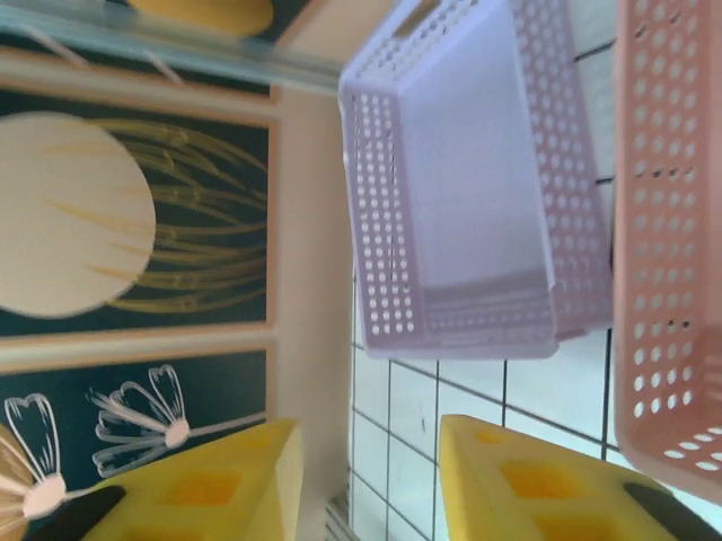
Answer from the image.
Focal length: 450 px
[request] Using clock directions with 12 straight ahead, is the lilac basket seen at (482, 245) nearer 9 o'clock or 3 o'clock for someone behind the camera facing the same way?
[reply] 3 o'clock
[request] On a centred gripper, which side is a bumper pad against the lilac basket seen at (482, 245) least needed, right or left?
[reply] left
